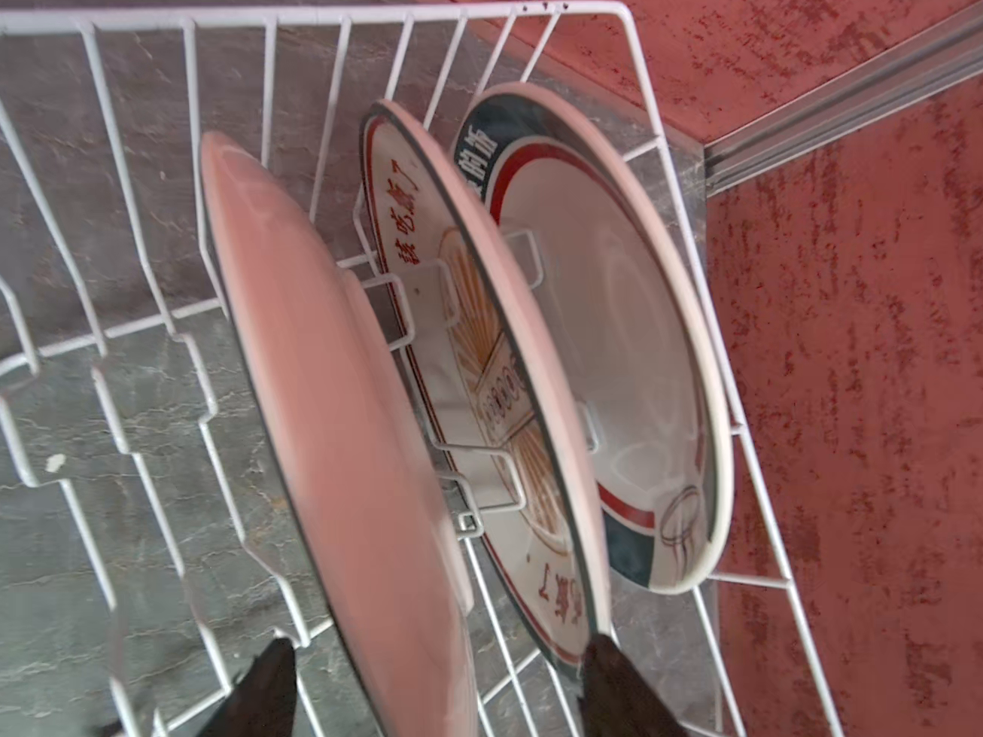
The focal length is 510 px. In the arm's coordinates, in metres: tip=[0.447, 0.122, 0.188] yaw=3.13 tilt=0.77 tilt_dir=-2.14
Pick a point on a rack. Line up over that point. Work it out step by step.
Rack: pixel (148, 730)
Going straight down, the gripper lands at: (264, 551)
Error right in the picture ≈ -0.044 m
Error up in the picture ≈ -0.068 m
Picture right, in the arm's axes = (cos(yaw), sin(yaw)) = (cos(3.13), sin(3.13)) = (-1.000, 0.012)
Picture up, in the arm's axes = (-sin(yaw), cos(yaw)) = (-0.012, -1.000)
Move = error right × picture right + error up × picture up = -0.044 × (-1.000, 0.012) + (-0.068) × (-0.012, -1.000) = (0.045, 0.067) m
Target = tip + move = (0.447, 0.122) + (0.045, 0.067) = (0.492, 0.189) m
Distance to move = √(0.045² + 0.067²) = 0.081 m
Already lined up (within 0.02 m)? 0.081 ≥ 0.02, so no
